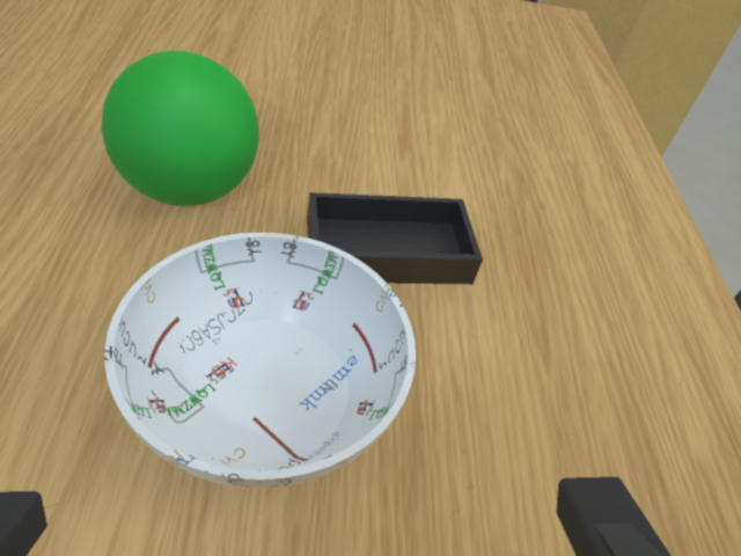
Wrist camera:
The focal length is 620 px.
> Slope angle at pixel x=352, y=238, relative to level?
0 degrees.
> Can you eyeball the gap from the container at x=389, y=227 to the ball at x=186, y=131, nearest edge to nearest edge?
3 centimeters.
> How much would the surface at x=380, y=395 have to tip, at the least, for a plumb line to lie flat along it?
33 degrees.
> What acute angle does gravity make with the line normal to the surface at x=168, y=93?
32 degrees.
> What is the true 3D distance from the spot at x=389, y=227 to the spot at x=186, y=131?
10 centimeters.
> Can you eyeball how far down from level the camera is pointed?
46 degrees.
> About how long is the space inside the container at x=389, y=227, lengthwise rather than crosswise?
7 centimeters.
